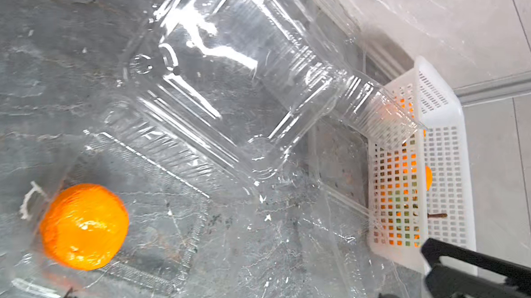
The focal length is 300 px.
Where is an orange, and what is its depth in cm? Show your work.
Pixel: (83, 225)
Edges: (48, 208), (121, 245)
Size in the image = √((121 - 48)² + (245 - 208)²) = 82 px
Physical size ≈ 5.4 cm
Depth = focal length × physical size / size in the image = 300 × 5.4 / 82 = 19.8 cm
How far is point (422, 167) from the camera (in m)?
0.454
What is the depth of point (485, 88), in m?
0.699
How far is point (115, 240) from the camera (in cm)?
21.9
